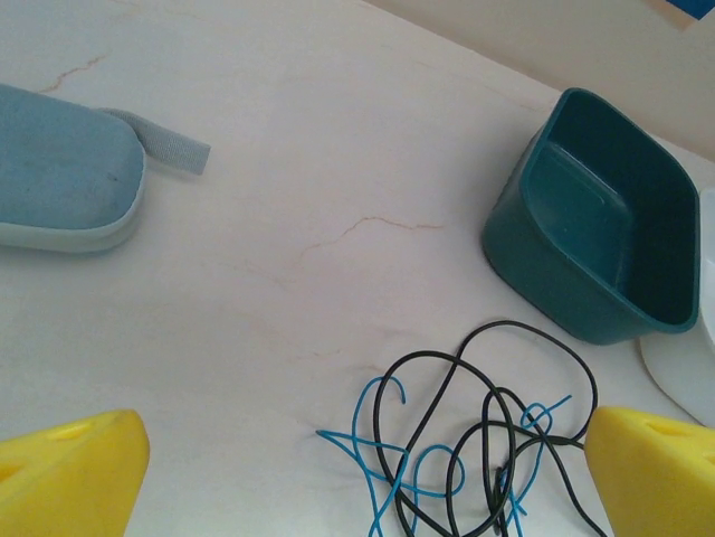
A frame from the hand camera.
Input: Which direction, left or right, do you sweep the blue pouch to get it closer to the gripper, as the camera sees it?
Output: right
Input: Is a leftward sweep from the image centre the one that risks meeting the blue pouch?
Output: yes
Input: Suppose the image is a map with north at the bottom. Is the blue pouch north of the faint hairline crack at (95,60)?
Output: yes
